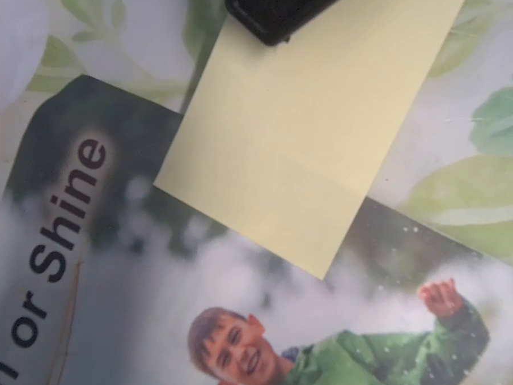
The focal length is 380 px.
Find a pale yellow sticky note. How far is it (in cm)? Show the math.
Location: (297, 110)
Edges: (218, 39), (397, 130)
Span in the image = sqrt((397 - 218)^2 + (130 - 39)^2) = 201 px
Actual span ≈ 6.0 cm
Distance = focal length * actual span / span in the image = 380 * 6.0 / 201 = 11.3 cm
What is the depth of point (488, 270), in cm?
10.3
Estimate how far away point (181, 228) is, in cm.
11.2
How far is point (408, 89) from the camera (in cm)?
11.0
